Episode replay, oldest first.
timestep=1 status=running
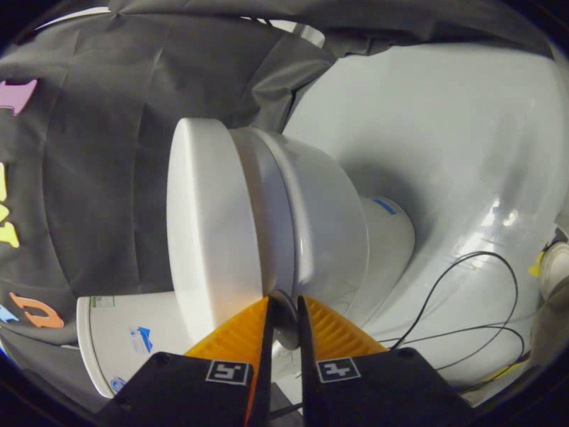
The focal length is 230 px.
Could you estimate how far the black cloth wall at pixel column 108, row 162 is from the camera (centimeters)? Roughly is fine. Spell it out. Sixty-six centimetres.
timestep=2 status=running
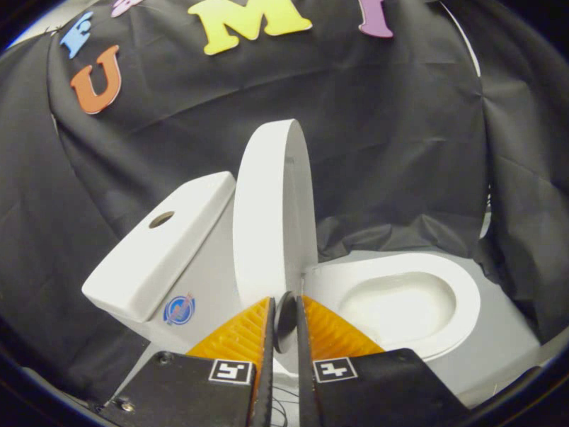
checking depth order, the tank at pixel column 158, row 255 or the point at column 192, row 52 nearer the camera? The tank at pixel column 158, row 255.
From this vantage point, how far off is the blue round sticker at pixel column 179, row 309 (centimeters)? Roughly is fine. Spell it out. Twenty-three centimetres.
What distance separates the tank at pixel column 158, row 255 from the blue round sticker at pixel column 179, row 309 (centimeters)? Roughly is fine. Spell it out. Eight centimetres.
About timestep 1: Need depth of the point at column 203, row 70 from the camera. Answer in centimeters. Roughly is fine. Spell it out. Sixty-six centimetres.
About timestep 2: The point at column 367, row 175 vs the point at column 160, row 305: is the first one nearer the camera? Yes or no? No.
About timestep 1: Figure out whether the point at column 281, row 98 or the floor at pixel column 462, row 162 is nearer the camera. The floor at pixel column 462, row 162.
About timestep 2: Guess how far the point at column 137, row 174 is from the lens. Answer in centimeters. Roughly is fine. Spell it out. Eighty-seven centimetres.
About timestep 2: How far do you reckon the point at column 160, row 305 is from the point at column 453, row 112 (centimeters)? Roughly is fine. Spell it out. One hundred thirteen centimetres.
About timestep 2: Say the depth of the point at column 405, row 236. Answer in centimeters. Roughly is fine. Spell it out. One hundred fourteen centimetres.
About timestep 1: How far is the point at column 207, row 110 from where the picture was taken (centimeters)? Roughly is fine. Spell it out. Eighty centimetres.
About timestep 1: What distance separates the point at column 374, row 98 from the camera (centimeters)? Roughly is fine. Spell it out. Forty-nine centimetres.
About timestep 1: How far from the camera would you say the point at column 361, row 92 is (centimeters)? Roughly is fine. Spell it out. Fifty-three centimetres.
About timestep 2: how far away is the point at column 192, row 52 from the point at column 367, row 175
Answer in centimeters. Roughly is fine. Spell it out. Ninety-six centimetres.
